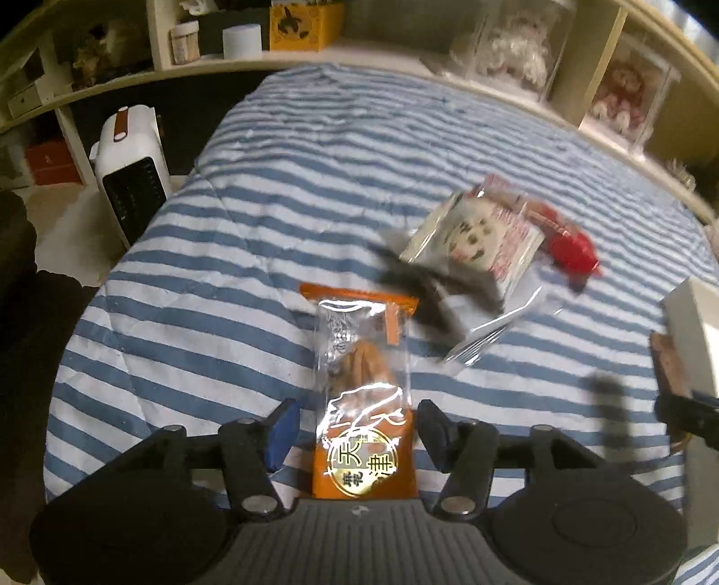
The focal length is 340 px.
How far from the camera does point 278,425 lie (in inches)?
4.22

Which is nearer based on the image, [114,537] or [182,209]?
[114,537]

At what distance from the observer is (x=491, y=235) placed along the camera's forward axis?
0.17 m

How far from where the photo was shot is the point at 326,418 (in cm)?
13.2

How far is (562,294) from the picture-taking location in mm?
231

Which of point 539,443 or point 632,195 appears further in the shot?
point 632,195

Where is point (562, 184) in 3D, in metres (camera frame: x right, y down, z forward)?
(0.227, -0.161, 0.299)

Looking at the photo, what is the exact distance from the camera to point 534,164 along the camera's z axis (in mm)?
305

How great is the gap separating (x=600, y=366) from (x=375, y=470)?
0.20 meters

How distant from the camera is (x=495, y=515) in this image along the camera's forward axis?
0.182 feet

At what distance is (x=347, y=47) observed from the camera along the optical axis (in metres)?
0.44

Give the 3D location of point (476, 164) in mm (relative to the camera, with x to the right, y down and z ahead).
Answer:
(113, -157, 281)

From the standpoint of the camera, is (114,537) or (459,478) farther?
(459,478)

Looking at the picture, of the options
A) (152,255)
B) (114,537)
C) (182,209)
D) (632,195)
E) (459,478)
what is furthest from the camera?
(632,195)

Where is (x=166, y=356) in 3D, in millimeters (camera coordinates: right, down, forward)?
(-99, 14, 154)

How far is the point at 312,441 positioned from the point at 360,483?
0.04 metres

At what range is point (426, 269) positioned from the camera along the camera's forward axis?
0.18 m

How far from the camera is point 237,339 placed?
163 mm

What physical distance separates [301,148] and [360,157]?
0.162 ft

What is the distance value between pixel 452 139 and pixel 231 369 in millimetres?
300

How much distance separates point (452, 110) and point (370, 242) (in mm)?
257

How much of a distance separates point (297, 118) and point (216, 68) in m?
0.29

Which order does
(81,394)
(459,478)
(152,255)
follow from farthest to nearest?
1. (152,255)
2. (81,394)
3. (459,478)
